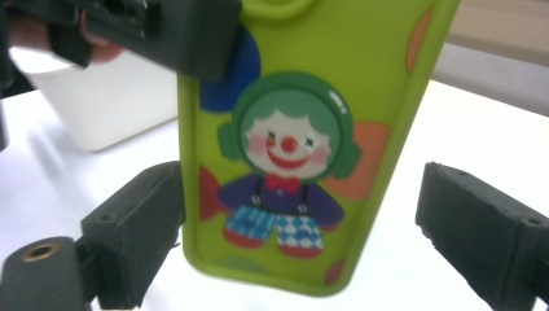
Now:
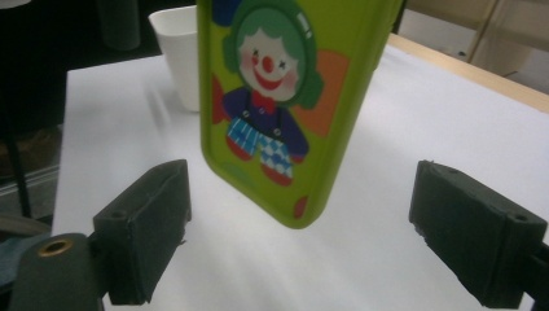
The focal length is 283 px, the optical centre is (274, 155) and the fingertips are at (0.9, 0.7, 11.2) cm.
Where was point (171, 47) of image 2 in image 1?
[46, 84]
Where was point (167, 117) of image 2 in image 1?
[61, 162]
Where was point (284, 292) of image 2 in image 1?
out of view
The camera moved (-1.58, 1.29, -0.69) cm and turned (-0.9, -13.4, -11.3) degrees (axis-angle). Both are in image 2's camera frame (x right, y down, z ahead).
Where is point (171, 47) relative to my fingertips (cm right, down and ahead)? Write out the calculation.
In image 1: (46, 84)
Lens distortion: small, but there's too little parallax to triangulate reliably
Depth: about 28.1 cm
Right of the camera = (x - centre x) * depth / focal length = (171 - 274) * 28.1 / 283 = -10.2 cm
Down from the camera = (y - centre y) * depth / focal length = (47 - 155) * 28.1 / 283 = -10.7 cm
Offset = (right, down, depth) - fingertips = (-10.2, -10.7, 28.1) - (0.9, 0.7, 11.2) = (-11.1, -11.4, 16.9) cm
Is that point where the fingertips would close? no
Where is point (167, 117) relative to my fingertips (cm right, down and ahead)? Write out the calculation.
In image 1: (61, 162)
Lens distortion: small, but there's too little parallax to triangulate reliably
Depth: about 33.4 cm
Right of the camera = (x - centre x) * depth / focal length = (167 - 274) * 33.4 / 283 = -12.6 cm
Down from the camera = (y - centre y) * depth / focal length = (117 - 155) * 33.4 / 283 = -4.5 cm
Offset = (right, down, depth) - fingertips = (-12.6, -4.5, 33.4) - (0.9, 0.7, 11.2) = (-13.5, -5.2, 22.2) cm
Is that point where the fingertips would close? no
